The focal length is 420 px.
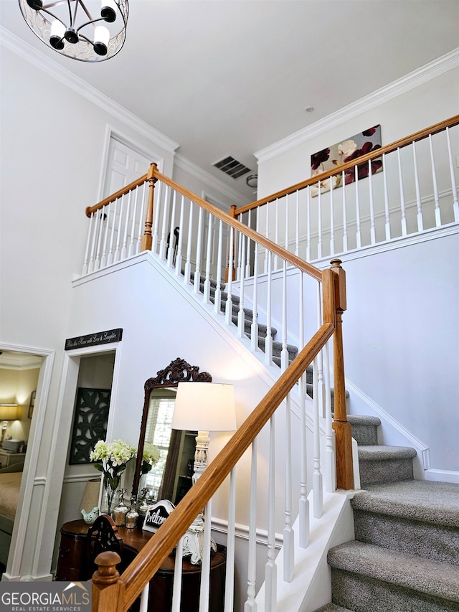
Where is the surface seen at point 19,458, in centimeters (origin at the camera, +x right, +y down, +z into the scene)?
(-351, 254, 694)

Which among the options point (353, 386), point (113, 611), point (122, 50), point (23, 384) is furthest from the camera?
point (23, 384)

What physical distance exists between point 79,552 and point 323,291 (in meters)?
2.61

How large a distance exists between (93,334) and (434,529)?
340cm

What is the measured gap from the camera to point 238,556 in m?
2.52

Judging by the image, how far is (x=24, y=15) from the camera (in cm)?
279

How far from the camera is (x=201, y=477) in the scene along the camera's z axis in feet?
4.53

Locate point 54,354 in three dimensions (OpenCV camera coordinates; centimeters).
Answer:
(-188, 52, 447)

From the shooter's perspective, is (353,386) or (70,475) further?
(70,475)

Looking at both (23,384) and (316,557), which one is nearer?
(316,557)

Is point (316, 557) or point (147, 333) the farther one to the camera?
point (147, 333)

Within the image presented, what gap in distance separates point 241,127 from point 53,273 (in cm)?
321

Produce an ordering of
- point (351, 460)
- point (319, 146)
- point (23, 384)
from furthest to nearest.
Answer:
point (23, 384), point (319, 146), point (351, 460)

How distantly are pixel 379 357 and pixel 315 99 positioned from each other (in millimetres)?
3531

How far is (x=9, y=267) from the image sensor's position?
4.19 meters

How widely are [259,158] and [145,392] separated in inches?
166

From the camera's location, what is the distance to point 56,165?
4.75 m

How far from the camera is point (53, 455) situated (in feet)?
13.8

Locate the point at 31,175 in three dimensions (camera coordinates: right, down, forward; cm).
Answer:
(-215, -141, 449)

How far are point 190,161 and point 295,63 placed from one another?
94.1 inches

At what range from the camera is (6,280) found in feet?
13.6

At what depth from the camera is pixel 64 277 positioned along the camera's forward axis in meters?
4.68

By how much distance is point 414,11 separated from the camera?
4.02 meters
